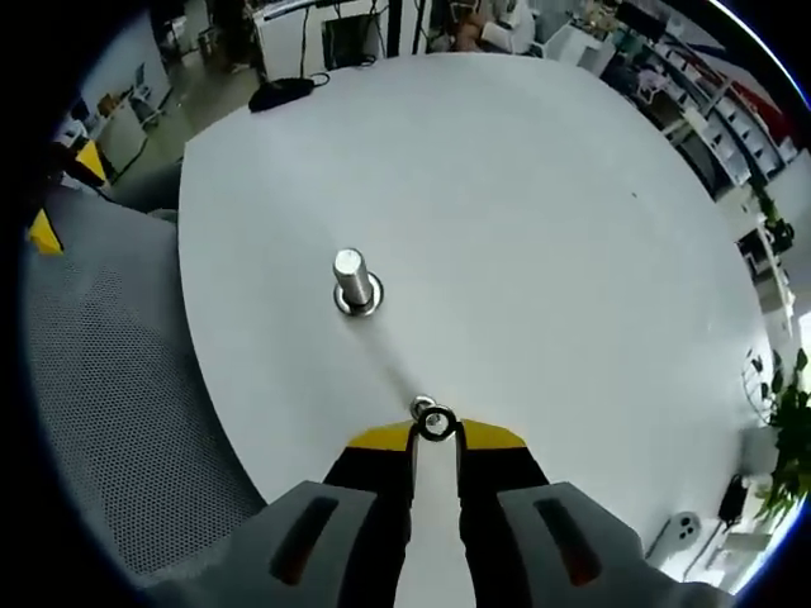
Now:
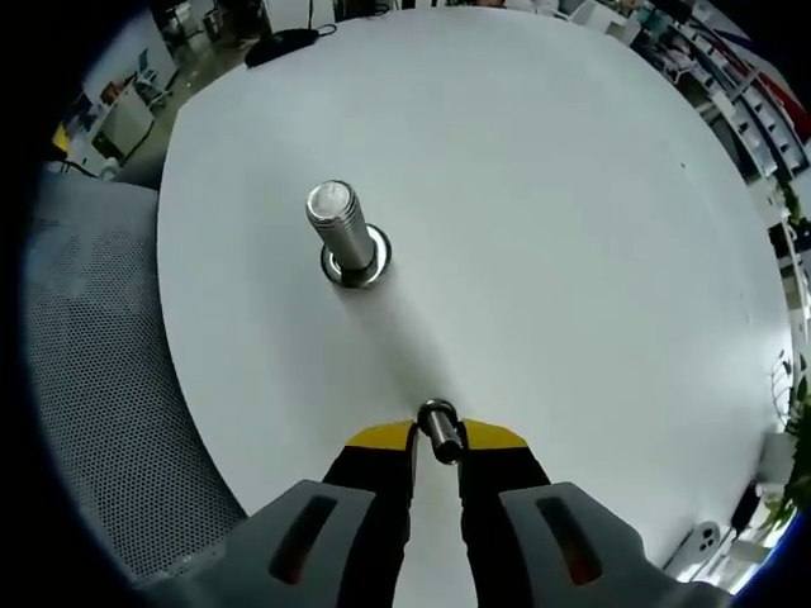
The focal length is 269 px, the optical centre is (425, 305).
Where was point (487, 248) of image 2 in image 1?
[453, 287]
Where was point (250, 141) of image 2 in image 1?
[262, 190]
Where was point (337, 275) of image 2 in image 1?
[345, 307]
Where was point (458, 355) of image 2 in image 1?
[432, 365]
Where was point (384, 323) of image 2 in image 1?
[378, 343]
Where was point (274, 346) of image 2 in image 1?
[294, 361]
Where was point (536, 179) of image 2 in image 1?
[493, 229]
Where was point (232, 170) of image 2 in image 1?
[248, 215]
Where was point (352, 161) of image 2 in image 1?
[351, 217]
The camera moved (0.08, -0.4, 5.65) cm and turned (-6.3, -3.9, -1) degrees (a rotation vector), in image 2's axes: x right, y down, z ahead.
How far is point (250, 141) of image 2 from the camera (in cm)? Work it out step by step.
Same point in image 1: (262, 190)
Lens distortion: too large to triangulate
Estimated depth ≈ 16.7 cm
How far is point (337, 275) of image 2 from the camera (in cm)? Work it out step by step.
Same point in image 1: (345, 307)
Lens distortion: small
Corrected for the turn = (345, 307) rotated by (6.3, 3.9, 1) degrees = (364, 276)
Shift in x = 364 - 337 = 27 px
Pixels from centre = 364 - 425 = -61 px
Depth = (focal length * move right - pixels from centre * move ahead) / shift = (269 * 0.08 - (-61) * 5.65) / 27 = (21.52 - (-344.65)) / 27 = 366.17 / 27 = 13.6 cm
